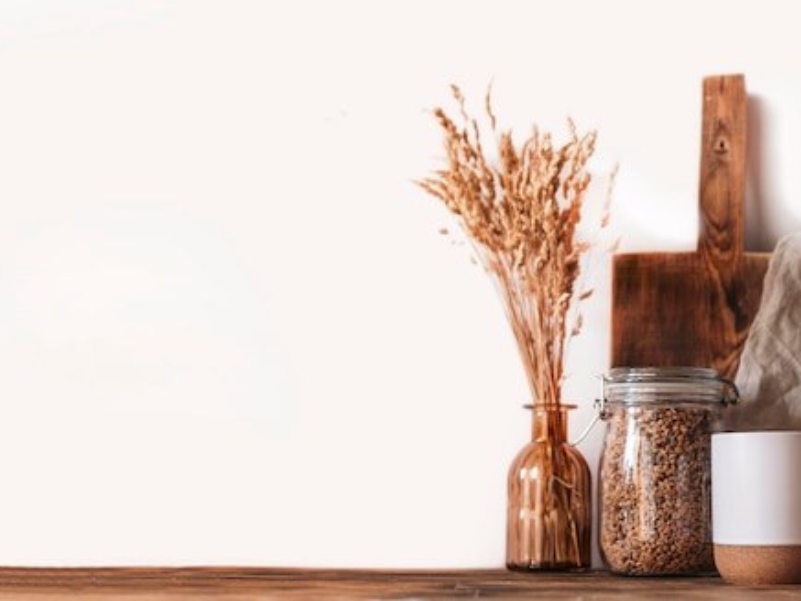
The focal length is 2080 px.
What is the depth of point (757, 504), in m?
1.419
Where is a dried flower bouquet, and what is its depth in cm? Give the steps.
Location: (525, 229)
Edge pixels: (488, 90), (558, 402)
Size in pixels = √((558 − 488)² + (402 − 90)²) = 320 px
True size ≈ 24.1 cm
Depth = focal length × true size ÷ size in pixels = 2080 × 24.1 ÷ 320 = 156.7 cm
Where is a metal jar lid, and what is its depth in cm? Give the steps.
Location: (668, 385)
Edge pixels: (602, 383), (735, 387)
Size in pixels = √((735 − 602)² + (387 − 383)²) = 133 px
True size ≈ 9.6 cm
Depth = focal length × true size ÷ size in pixels = 2080 × 9.6 ÷ 133 = 150.1 cm
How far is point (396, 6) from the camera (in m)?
1.677
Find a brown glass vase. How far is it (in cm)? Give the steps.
Location: (548, 499)
Edge pixels: (548, 570), (550, 404)
Size in pixels = √((550 − 548)² + (570 − 404)²) = 166 px
True size ≈ 12.3 cm
Depth = focal length × true size ÷ size in pixels = 2080 × 12.3 ÷ 166 = 154.1 cm
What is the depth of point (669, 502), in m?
1.467
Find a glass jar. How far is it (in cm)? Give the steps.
Location: (658, 468)
Edge pixels: (651, 574), (666, 367)
Size in pixels = √((666 − 651)² + (574 − 367)²) = 208 px
True size ≈ 14.8 cm
Depth = focal length × true size ÷ size in pixels = 2080 × 14.8 ÷ 208 = 148.0 cm
